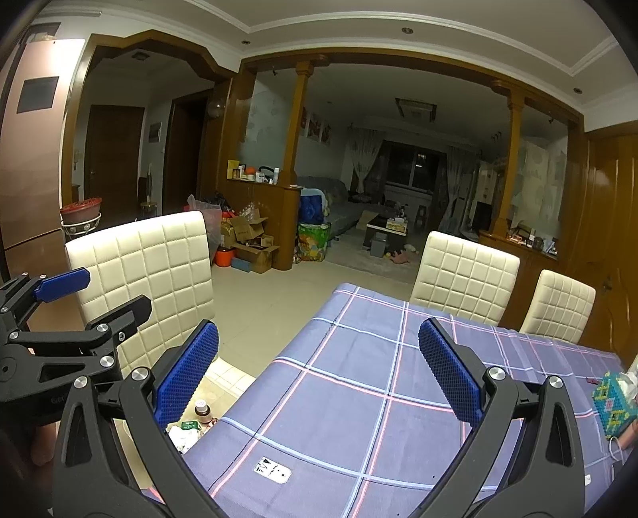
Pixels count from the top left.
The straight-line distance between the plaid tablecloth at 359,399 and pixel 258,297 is 1.76 m.
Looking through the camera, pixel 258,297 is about 2.02 m away.
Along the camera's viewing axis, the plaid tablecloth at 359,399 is 0.36 m out.
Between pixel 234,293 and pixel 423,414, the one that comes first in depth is pixel 423,414.
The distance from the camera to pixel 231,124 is 2.34 m.
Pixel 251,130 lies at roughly 2.57 m from the camera.
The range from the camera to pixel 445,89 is 2.28 m.
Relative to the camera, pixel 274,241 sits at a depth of 2.49 m.
